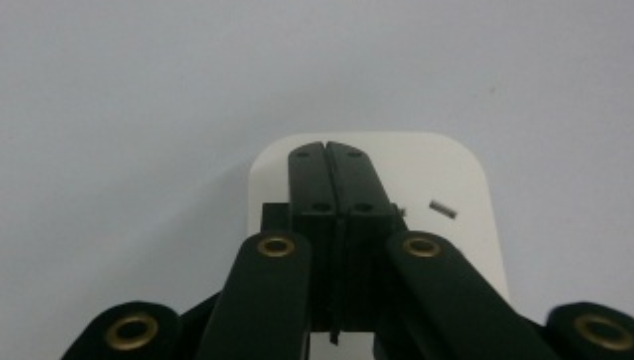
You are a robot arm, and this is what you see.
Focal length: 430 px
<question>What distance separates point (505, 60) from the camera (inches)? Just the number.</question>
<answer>7.3</answer>
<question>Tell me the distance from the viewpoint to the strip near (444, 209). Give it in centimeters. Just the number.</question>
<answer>12.5</answer>
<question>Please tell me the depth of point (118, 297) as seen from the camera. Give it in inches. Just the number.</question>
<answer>5.3</answer>
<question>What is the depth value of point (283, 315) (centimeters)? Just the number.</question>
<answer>6.1</answer>
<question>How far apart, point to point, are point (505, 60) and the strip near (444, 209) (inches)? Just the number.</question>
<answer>3.7</answer>
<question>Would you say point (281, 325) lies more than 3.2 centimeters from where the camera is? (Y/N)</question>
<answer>Y.</answer>
